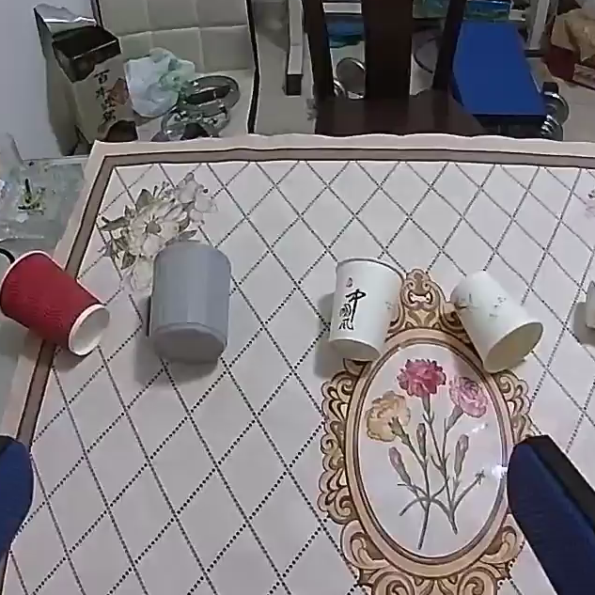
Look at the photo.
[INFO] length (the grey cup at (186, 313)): 0.12 metres
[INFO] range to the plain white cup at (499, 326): 0.52 metres
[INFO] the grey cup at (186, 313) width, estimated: 0.08 metres
